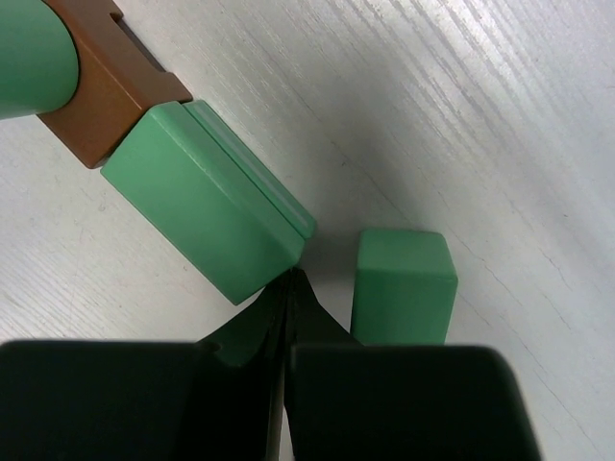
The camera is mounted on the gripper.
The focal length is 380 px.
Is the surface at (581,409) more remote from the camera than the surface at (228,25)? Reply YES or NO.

YES

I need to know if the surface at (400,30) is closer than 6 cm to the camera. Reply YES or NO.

NO

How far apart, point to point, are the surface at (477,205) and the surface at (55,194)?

16.3 cm

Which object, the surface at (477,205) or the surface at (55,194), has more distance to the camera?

the surface at (55,194)

